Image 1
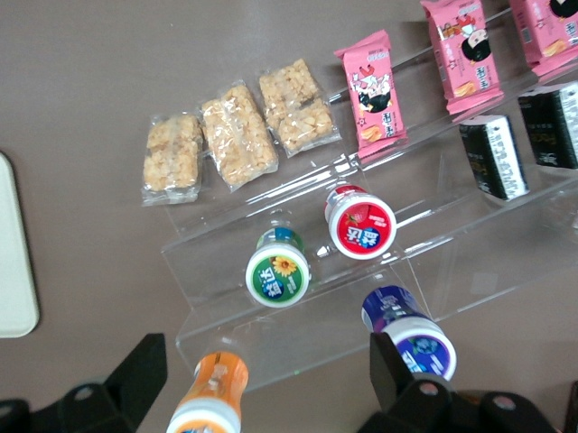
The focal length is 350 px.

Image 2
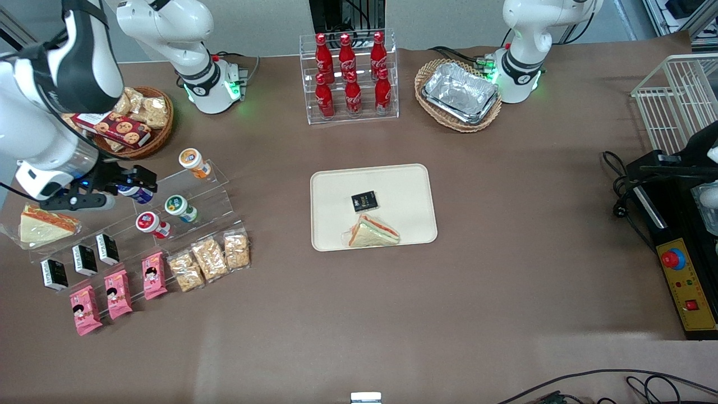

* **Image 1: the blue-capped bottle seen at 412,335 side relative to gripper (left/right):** right
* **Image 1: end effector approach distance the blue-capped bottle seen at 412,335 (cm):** 8
